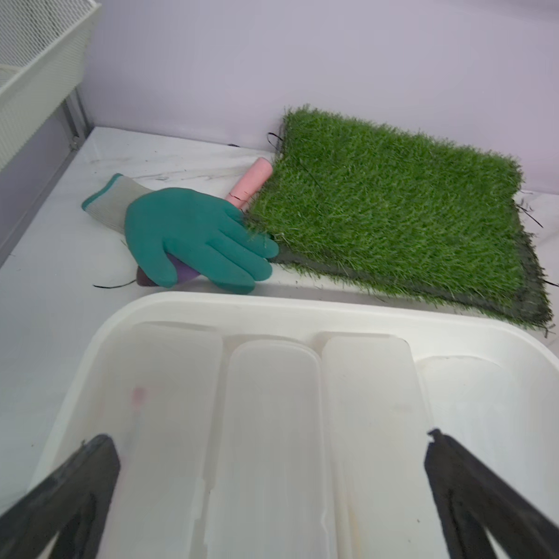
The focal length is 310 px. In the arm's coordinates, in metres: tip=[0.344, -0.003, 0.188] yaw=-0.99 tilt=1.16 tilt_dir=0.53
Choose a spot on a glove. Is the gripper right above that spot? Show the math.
Glove: at (194, 236)
Where the gripper would land: (253, 501)
Gap right in the image ~ -0.072 m
Gap up in the image ~ 0.218 m
Image right, in the arm's axes = (cos(yaw), sin(yaw)) = (cos(-0.99), sin(-0.99)) = (0.549, -0.836)
Image up, in the arm's axes = (-sin(yaw), cos(yaw)) = (0.836, 0.549)
Move = gap right * image right + gap up * image up = -0.072 * (0.549, -0.836) + 0.218 * (0.836, 0.549) = (0.143, 0.180) m
Goal = tip + move = (0.344, -0.003) + (0.143, 0.180) = (0.487, 0.177) m
Length of the move = sqrt(0.143**2 + 0.180**2) = 0.230 m
Lined up (within 0.02 m)? 0.230 >= 0.02, so no
